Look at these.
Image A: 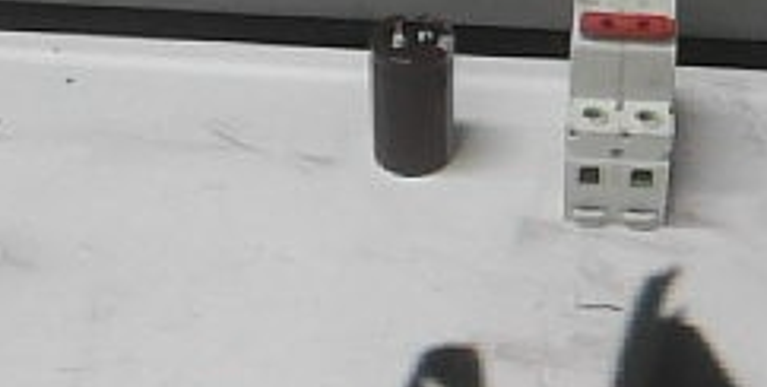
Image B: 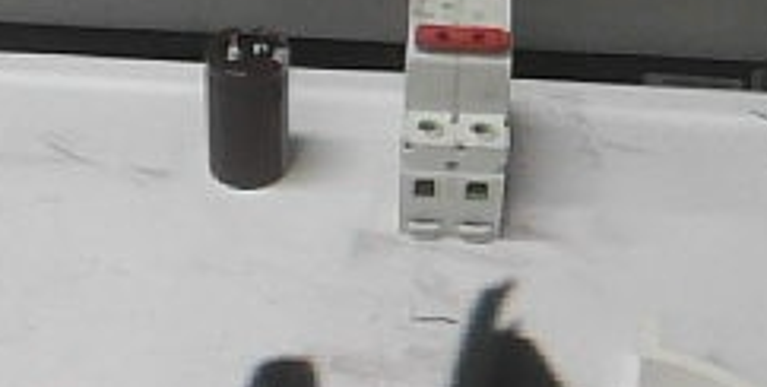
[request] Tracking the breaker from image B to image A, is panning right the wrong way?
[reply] no
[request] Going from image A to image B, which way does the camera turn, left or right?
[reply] right
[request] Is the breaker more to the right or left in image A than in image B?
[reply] right
